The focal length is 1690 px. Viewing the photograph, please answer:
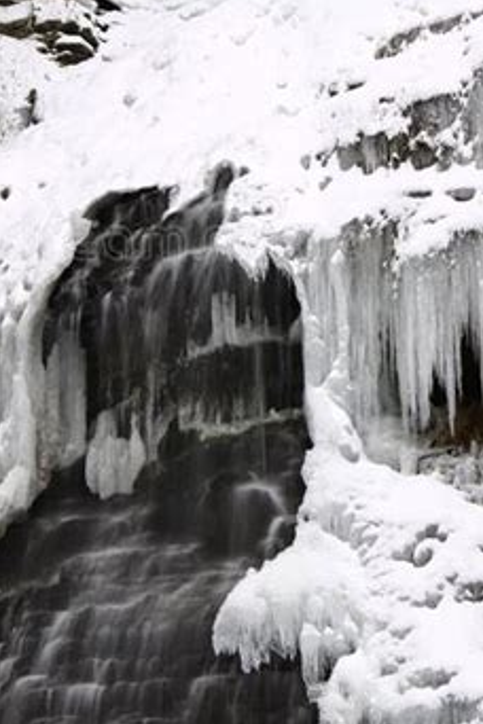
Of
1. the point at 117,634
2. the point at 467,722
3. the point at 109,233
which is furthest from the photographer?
the point at 109,233

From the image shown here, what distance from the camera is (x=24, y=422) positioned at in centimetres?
1063

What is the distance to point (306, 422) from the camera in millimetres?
9291

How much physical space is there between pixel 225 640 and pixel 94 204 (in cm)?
352

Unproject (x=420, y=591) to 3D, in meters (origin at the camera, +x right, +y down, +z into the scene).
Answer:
(0.85, 1.09, 8.19)

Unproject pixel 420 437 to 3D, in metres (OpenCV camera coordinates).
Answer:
(0.94, 0.39, 8.98)

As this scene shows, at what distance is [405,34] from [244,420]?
2839 millimetres

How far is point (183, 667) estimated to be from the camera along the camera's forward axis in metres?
8.63

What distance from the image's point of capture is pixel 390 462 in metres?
8.96

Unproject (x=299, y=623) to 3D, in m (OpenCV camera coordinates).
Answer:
(0.28, 1.27, 8.35)

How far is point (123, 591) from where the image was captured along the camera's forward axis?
30.6 ft

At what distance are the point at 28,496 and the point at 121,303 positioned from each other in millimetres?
1328

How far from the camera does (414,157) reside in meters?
9.54

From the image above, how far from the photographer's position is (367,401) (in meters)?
9.15

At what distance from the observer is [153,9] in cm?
1626

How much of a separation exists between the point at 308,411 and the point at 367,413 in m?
0.32

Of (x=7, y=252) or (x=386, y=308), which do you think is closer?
(x=386, y=308)

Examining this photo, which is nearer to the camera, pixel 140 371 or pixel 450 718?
pixel 450 718

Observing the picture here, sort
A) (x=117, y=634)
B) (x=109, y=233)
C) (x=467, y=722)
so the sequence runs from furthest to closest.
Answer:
(x=109, y=233) → (x=117, y=634) → (x=467, y=722)

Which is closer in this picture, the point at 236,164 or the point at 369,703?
the point at 369,703

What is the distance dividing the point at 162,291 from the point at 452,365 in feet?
6.91

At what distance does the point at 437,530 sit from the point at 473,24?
3253 millimetres

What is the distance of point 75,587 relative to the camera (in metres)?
9.64
